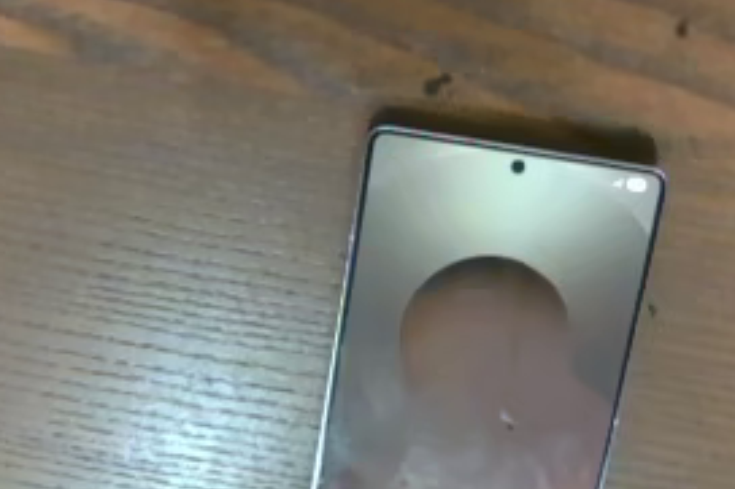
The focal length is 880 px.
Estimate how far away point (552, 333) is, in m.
0.230
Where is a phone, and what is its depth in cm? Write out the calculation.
Position in the image: (503, 233)
Edge pixels: (326, 406), (605, 454)
Span in pixels = √((605 - 326)² + (454 - 406)²) = 283 px
Physical span ≈ 7.6 cm
Depth = focal length × physical span / span in pixels = 880 × 7.6 / 283 = 23.6 cm
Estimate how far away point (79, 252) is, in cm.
23.1
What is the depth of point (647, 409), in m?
0.244
